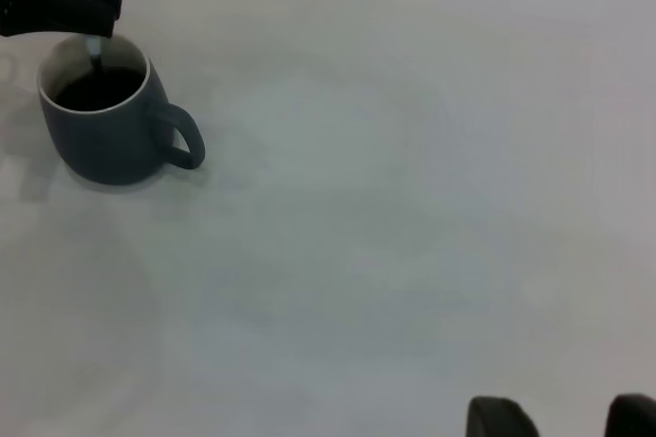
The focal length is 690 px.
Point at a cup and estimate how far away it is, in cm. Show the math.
Pixel: (120, 143)
Opposite edges: (47, 124), (165, 94)
Apparent size = √((165 − 47)² + (124 − 94)²) = 122 px
Real size ≈ 9.0 cm
Distance from the camera = focal length × real size ÷ apparent size = 690 × 9.0 ÷ 122 = 50.9 cm
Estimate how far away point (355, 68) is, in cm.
64.2
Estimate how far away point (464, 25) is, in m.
0.673
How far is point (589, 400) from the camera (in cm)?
48.7
